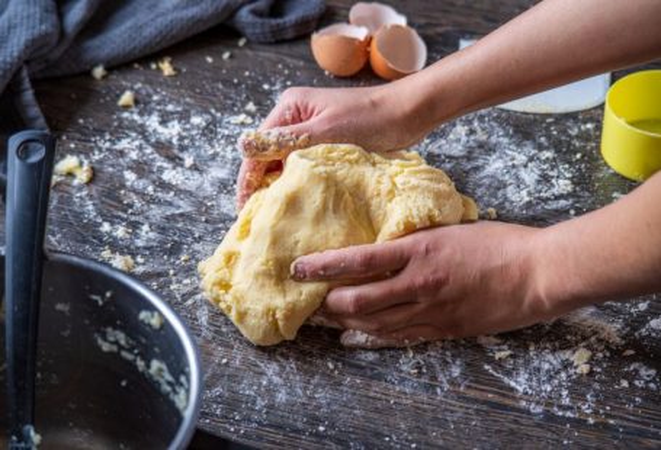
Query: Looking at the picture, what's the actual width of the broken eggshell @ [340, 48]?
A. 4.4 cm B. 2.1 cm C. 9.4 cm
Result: A. 4.4 cm
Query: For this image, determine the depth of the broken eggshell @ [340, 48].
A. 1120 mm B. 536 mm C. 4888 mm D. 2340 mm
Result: A. 1120 mm
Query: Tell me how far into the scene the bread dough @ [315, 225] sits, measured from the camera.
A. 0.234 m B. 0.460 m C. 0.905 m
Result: C. 0.905 m
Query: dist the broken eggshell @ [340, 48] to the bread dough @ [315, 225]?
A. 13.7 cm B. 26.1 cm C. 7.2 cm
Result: B. 26.1 cm
